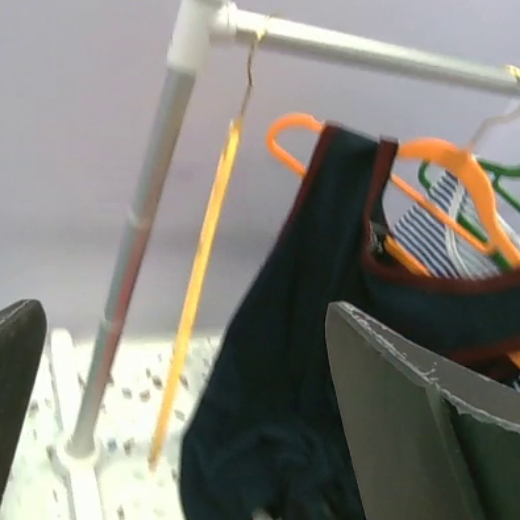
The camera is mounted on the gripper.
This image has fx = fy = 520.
**Check the distance from my fingertips to the metal hook at pixel [515, 71]. Round it. Reply in plain English.**
It measures 17 in.

